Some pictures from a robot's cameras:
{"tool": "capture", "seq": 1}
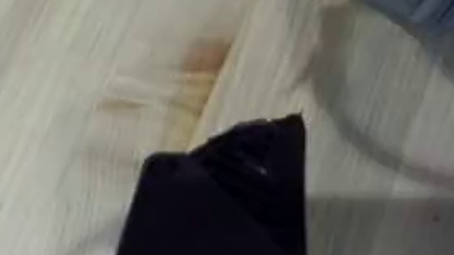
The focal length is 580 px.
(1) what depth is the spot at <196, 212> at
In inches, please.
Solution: Roughly 5.4 inches.
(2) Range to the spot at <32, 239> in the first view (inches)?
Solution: Roughly 10.5 inches.
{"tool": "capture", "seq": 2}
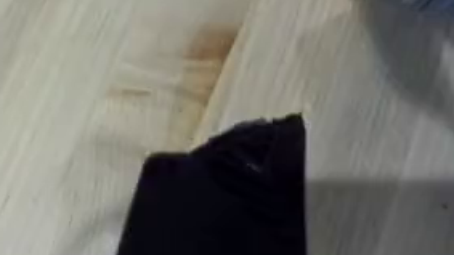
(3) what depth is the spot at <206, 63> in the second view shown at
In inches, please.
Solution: Roughly 10.6 inches.
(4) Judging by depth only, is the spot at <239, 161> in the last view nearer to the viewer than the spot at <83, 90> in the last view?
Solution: Yes.
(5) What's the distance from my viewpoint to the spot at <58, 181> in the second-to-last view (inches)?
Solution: Roughly 10.7 inches.
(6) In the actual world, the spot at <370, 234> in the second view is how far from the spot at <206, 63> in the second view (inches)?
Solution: Roughly 4.2 inches.
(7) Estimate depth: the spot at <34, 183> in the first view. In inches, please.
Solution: Roughly 10.7 inches.
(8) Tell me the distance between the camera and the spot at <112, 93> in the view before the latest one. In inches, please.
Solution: Roughly 10.9 inches.
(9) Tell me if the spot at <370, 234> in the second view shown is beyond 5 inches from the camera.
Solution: Yes.
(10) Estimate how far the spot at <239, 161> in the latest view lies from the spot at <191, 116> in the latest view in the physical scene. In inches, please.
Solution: Roughly 4.1 inches.
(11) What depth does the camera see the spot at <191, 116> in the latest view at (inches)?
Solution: Roughly 10.5 inches.
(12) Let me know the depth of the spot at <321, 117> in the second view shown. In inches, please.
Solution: Roughly 10.2 inches.
